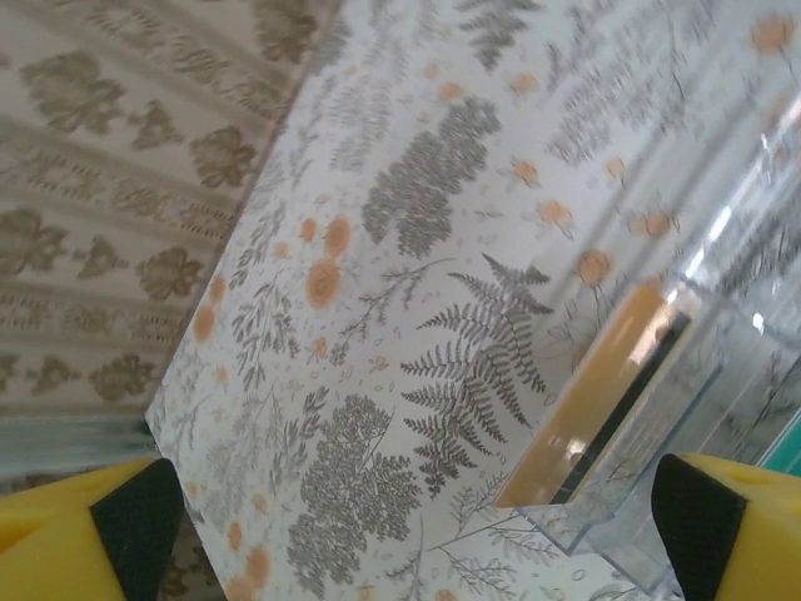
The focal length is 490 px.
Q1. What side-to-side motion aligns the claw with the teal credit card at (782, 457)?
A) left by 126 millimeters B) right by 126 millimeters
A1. B

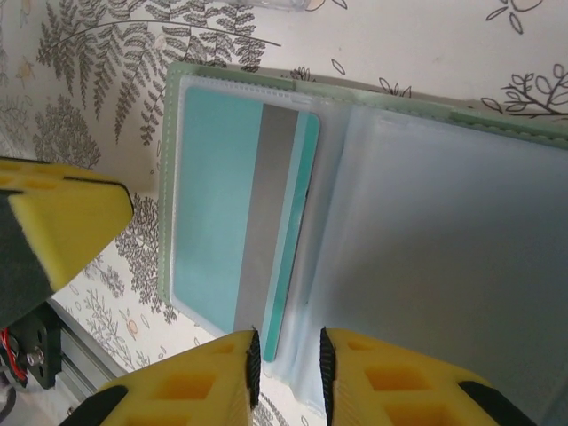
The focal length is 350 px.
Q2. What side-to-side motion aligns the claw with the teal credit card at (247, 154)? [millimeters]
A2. Left by 14 millimeters.

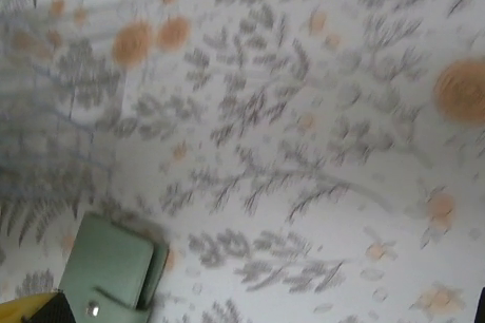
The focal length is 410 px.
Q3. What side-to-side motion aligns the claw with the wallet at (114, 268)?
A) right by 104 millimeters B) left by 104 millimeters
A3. B

